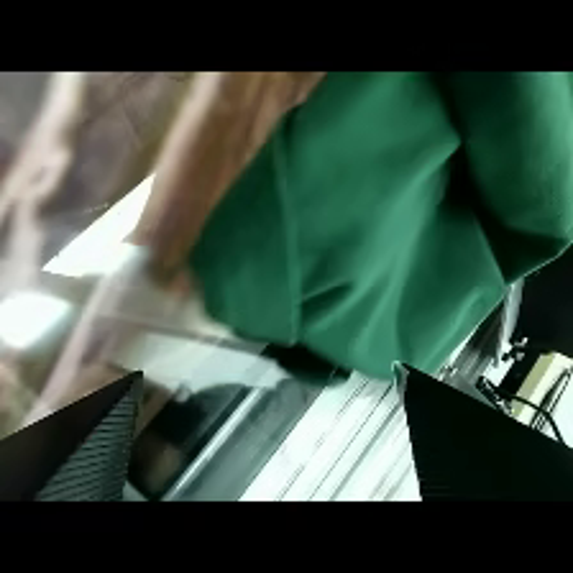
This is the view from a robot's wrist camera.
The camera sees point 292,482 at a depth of 34.0 centimeters.
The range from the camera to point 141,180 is 19.9 centimeters.
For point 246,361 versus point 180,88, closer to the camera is point 180,88.
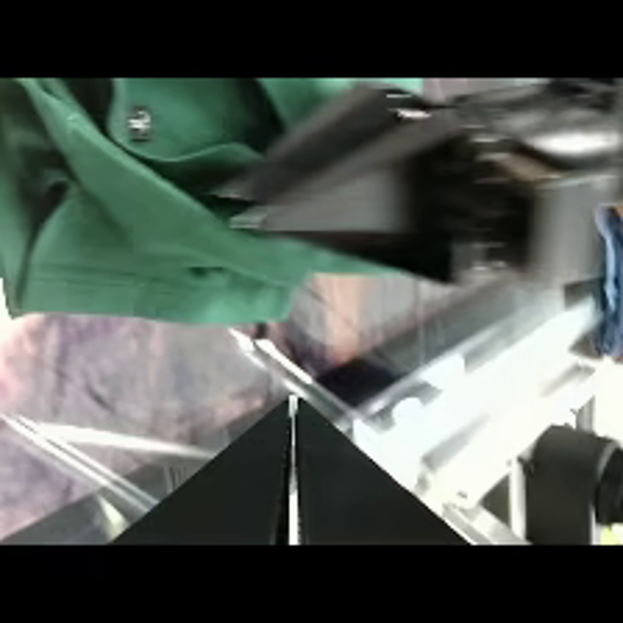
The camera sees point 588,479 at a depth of 66.2 centimeters.
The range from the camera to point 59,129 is 28.1 centimeters.
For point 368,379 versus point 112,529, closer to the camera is point 112,529.
